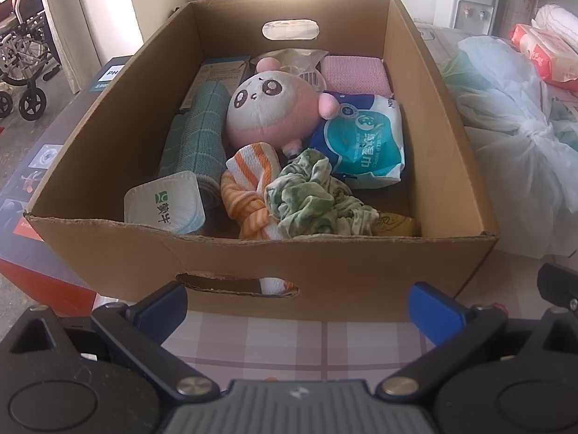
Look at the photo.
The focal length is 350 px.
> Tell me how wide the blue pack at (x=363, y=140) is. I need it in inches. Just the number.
3.1
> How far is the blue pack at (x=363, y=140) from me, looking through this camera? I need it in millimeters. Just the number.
289
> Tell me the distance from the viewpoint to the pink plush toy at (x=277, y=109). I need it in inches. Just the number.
11.2
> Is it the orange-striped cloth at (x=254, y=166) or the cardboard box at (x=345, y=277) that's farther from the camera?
orange-striped cloth
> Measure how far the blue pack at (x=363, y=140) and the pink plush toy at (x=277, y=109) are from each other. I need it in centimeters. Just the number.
7.7
